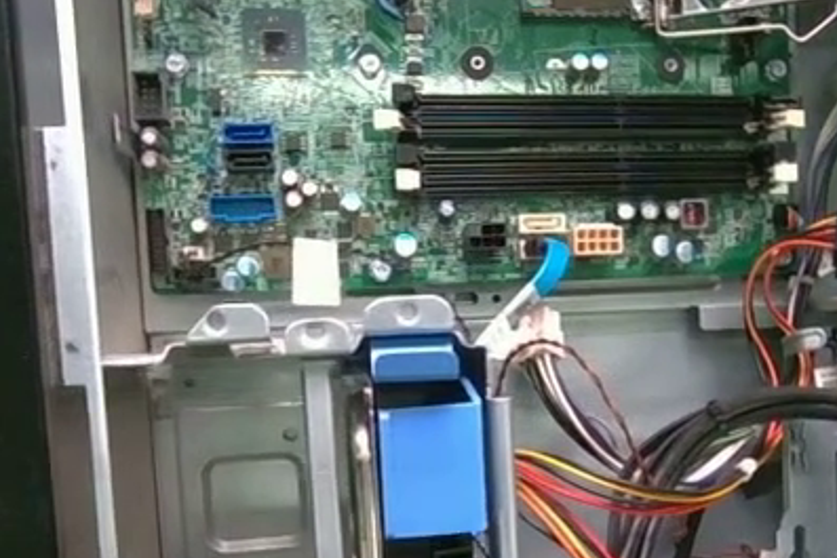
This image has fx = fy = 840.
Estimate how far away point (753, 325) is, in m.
0.317
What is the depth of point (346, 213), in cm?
29.9
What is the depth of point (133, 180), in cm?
28.7
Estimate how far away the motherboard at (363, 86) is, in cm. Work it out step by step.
Actual size ≈ 24.3 cm
Endpoints: (131, 86), (787, 86)
Size in pixels = 787 − 131 = 656 px
Depth = focal length × actual size ÷ size in pixels = 840 × 24.3 ÷ 656 = 31.1 cm
